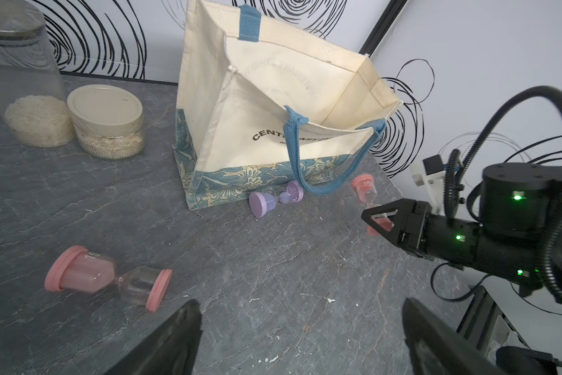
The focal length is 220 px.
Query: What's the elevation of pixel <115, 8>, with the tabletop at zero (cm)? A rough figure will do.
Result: Its height is 10cm.
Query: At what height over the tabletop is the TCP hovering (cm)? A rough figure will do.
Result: The tips are 25cm up.
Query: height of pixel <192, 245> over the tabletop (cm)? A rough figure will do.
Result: It's 0cm up.
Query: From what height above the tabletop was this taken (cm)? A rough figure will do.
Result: The camera is at 34cm.
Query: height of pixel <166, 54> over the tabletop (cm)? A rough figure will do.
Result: It's 3cm up.
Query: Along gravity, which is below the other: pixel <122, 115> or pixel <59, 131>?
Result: It's pixel <59, 131>.
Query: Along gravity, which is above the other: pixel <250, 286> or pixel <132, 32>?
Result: It's pixel <132, 32>.
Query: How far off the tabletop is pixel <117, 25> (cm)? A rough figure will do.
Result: Its height is 7cm.
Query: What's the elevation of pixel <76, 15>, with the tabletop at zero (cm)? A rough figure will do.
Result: It's 7cm up.
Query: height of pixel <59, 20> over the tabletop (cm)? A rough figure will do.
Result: It's 6cm up.
